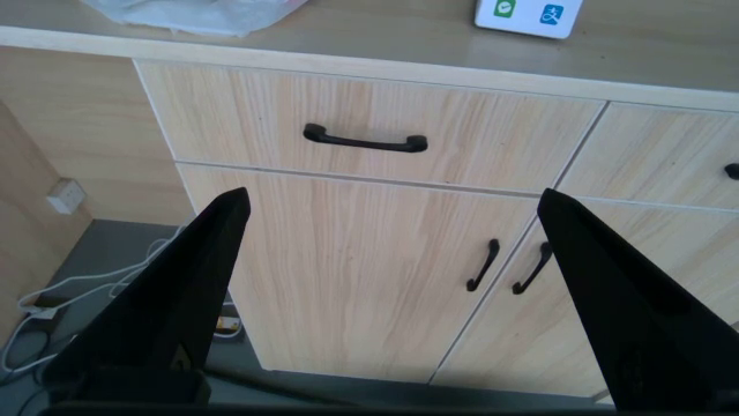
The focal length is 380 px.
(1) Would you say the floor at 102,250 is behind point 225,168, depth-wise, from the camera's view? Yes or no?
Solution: yes
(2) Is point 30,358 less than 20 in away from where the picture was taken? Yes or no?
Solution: no
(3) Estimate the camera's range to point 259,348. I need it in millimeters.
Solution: 836 mm
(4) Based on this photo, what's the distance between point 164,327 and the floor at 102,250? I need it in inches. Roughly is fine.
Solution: 55 in
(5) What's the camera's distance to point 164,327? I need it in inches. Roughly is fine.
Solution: 3 in
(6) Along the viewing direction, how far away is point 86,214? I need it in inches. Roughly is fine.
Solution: 49 in
